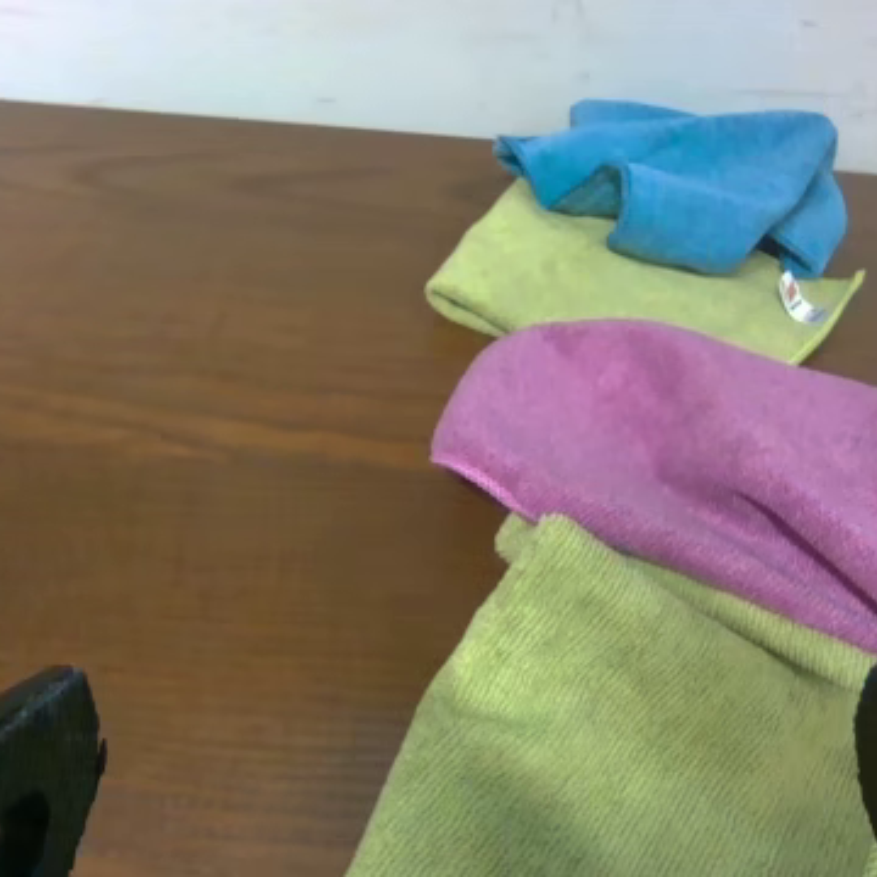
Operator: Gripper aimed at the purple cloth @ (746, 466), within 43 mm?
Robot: no
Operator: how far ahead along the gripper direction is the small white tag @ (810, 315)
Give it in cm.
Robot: roughly 34.5 cm
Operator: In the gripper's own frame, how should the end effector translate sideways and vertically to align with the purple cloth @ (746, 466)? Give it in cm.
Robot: 9.3 cm right and 4.9 cm down
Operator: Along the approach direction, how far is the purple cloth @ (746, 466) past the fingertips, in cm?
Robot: roughly 16.6 cm
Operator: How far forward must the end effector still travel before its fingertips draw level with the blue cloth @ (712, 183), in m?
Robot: roughly 0.393 m
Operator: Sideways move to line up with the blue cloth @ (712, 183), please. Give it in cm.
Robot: 13.7 cm right
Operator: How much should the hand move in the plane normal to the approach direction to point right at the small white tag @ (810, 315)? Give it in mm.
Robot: 184 mm right and 47 mm down
